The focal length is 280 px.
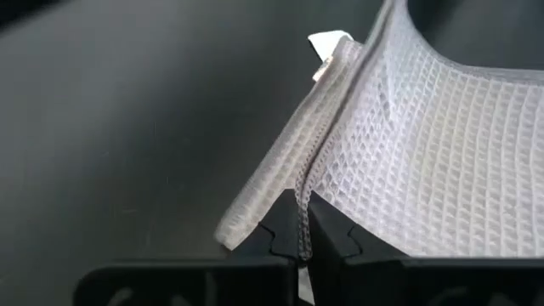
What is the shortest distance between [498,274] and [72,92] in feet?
0.92

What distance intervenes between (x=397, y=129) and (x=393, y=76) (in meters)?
0.05

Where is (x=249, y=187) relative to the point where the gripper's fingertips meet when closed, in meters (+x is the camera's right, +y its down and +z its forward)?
(-0.026, 0.001, 0.064)

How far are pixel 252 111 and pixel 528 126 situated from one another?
0.643ft

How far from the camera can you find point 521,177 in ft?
0.57

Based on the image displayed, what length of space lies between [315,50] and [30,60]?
26.2 cm

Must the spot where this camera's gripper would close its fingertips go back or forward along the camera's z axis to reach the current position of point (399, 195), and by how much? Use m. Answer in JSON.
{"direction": "forward", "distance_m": 0.058}

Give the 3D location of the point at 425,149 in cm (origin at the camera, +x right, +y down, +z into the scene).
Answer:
(10.3, -0.4, 18.7)

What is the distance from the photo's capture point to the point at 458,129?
196 mm

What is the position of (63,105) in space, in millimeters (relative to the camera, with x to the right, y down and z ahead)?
(-168, -39, 216)

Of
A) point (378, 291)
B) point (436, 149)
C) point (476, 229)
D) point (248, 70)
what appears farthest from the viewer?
point (248, 70)

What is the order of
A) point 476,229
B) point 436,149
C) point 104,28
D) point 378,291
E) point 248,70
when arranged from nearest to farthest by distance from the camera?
point 378,291
point 476,229
point 436,149
point 248,70
point 104,28

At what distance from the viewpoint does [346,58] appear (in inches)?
9.35

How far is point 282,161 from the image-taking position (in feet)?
0.60

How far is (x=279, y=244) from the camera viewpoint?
2.50 inches

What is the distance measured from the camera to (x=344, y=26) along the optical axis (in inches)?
10.83

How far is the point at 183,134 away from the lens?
198 mm

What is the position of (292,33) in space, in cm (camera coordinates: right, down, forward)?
(1.8, -12.0, 26.9)

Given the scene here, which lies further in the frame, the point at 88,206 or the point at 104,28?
the point at 104,28

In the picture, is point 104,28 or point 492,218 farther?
point 104,28

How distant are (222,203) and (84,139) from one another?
11.6 centimetres

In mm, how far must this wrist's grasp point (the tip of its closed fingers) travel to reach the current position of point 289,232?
40

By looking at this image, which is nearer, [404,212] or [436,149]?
[404,212]

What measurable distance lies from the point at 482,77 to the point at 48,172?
32.9 centimetres

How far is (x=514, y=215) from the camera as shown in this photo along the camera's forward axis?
0.16m

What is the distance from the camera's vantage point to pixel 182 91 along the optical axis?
0.735 ft

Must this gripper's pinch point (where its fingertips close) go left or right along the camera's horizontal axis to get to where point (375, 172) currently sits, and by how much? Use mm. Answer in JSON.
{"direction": "right", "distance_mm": 53}
